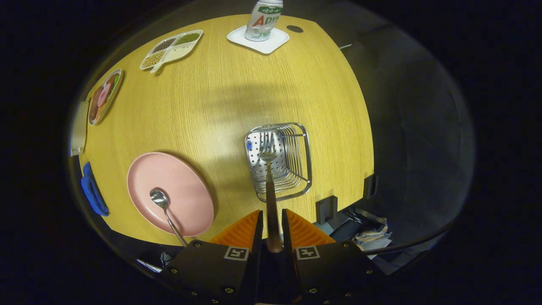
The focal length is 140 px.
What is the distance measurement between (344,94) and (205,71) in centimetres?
34.0

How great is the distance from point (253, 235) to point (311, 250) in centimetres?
4.8

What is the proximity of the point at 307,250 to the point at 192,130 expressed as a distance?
0.261 m

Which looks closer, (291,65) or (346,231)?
(291,65)

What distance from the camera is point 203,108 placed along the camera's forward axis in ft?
0.720

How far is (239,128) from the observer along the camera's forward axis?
0.794 ft

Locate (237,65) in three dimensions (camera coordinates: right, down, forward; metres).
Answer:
(-0.077, -0.223, 0.222)

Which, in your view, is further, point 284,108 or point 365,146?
point 365,146

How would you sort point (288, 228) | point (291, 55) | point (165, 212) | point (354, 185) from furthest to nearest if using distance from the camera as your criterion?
point (354, 185) > point (291, 55) > point (165, 212) > point (288, 228)

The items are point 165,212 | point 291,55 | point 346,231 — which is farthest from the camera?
point 346,231

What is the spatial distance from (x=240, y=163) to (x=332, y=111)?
24.5 cm

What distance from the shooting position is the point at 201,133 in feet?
0.738

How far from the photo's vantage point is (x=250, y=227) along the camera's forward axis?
0.346 ft

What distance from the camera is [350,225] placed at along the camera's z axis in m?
0.771

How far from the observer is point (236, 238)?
8.6 cm

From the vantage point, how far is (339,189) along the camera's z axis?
32.5 cm

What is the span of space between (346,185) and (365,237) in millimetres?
775

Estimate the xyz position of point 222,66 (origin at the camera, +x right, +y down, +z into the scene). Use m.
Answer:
(-0.108, -0.219, 0.214)

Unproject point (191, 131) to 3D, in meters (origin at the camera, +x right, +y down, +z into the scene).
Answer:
(-0.152, -0.055, 0.219)

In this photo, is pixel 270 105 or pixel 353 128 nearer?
pixel 270 105

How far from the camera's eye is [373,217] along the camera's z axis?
73.6 centimetres

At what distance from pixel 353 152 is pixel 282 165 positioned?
0.199 m

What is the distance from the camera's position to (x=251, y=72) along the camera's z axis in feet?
0.762
